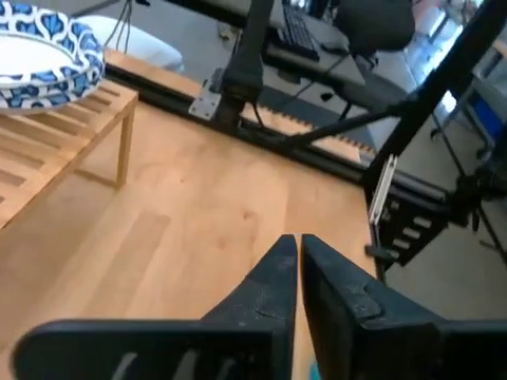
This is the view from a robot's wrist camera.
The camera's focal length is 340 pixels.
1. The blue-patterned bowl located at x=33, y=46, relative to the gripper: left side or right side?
left
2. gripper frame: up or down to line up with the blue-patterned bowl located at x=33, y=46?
up
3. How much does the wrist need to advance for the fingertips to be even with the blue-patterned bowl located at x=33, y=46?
about 33.1cm
